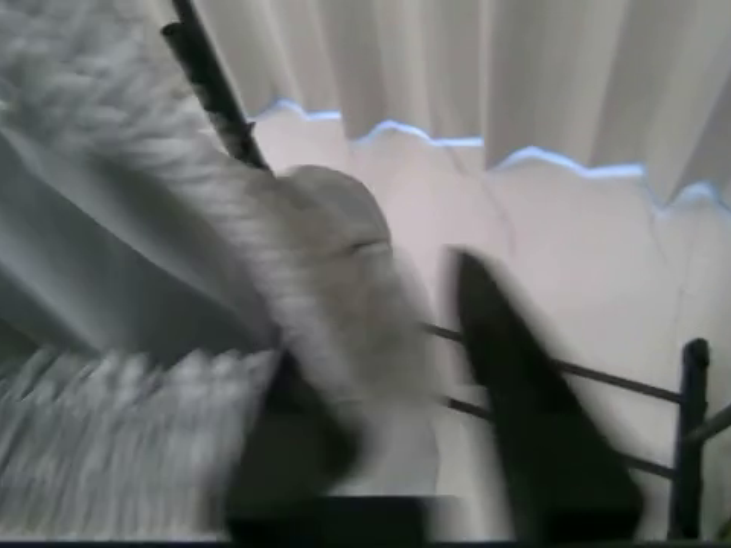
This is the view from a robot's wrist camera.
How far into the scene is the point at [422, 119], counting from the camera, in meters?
1.388
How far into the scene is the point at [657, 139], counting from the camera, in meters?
1.114
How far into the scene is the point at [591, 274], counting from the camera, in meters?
1.105
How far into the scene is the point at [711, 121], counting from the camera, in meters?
0.959
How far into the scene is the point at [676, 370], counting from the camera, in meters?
0.963
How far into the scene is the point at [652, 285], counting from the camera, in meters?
1.068
